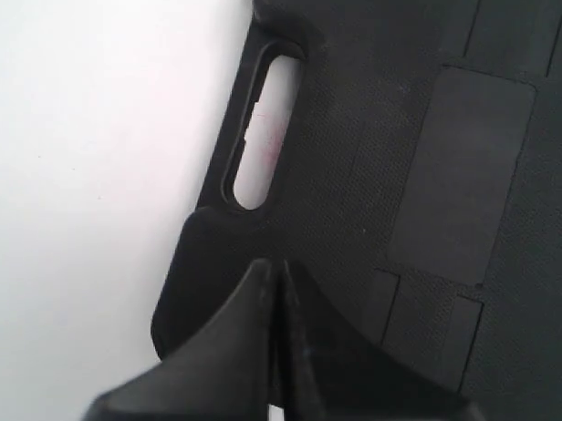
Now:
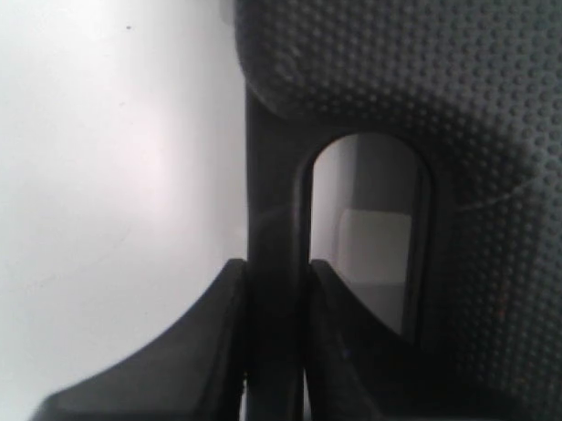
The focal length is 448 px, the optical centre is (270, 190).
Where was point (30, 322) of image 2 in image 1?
out of view
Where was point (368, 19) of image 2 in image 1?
out of view
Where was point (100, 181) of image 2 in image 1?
out of view
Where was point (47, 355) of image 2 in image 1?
out of view
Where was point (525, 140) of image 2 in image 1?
out of view
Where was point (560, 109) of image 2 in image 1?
out of view
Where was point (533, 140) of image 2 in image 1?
out of view
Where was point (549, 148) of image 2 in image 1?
out of view
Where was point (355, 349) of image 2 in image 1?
on the gripper
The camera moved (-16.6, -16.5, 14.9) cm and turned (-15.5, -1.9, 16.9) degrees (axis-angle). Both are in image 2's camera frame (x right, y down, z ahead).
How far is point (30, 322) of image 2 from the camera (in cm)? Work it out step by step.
In image 1: out of view, so can't triangulate
Depth by eye ~ 14.7 cm
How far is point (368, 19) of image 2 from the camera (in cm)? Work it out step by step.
In image 1: out of view, so can't triangulate
Depth by eye ~ 6.8 cm
